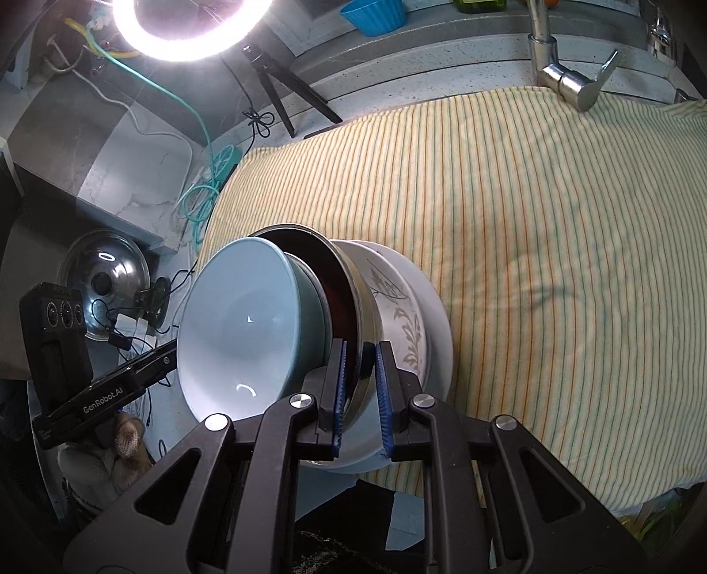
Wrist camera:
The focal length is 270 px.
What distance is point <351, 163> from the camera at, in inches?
12.2 inches
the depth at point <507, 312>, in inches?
7.3 inches
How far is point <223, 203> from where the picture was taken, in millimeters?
443 millimeters
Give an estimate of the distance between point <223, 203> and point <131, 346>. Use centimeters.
43.3 centimeters
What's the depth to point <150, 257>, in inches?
25.2 inches
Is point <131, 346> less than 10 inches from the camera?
nope
